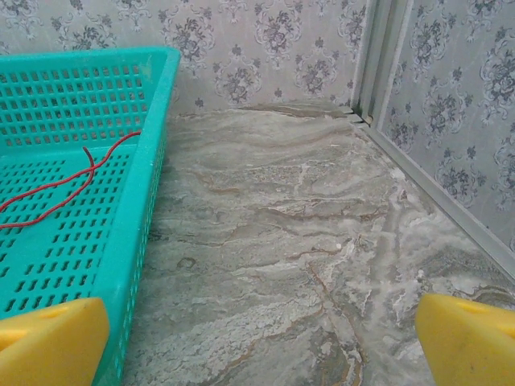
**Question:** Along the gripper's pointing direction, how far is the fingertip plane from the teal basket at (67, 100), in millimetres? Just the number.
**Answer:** 285

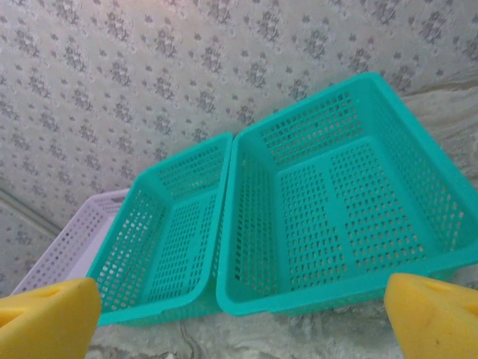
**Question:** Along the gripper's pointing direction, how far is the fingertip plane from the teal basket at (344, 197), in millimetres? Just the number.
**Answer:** 321

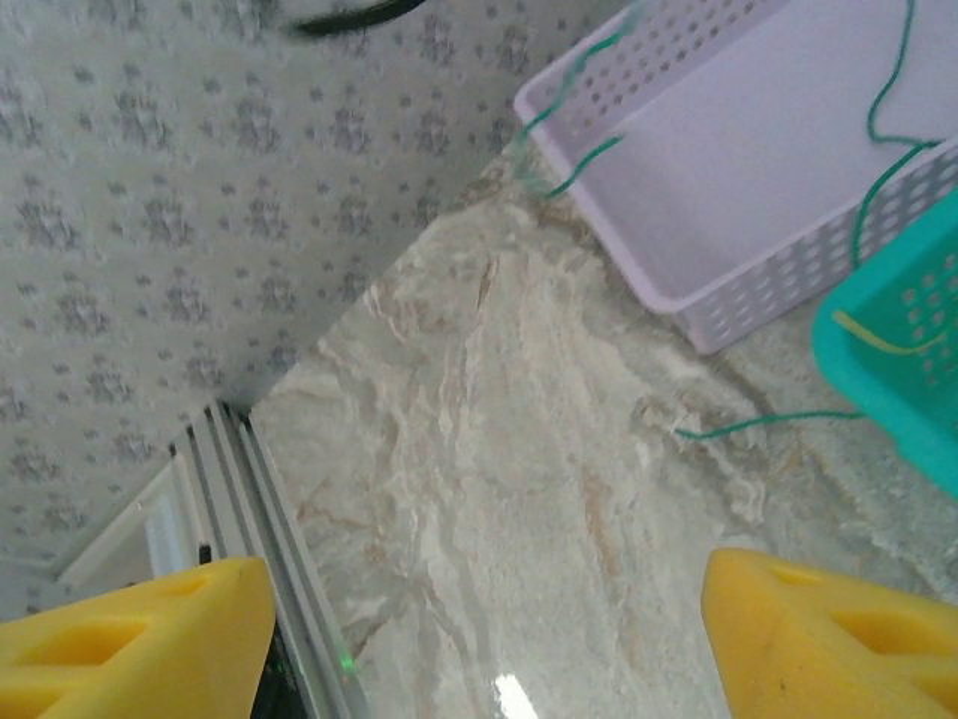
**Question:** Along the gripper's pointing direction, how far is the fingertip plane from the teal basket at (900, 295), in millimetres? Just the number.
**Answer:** 165

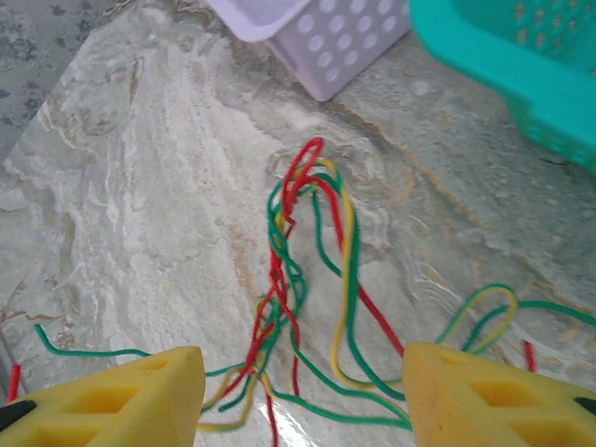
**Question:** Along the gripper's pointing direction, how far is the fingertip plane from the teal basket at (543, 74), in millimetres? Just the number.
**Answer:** 35

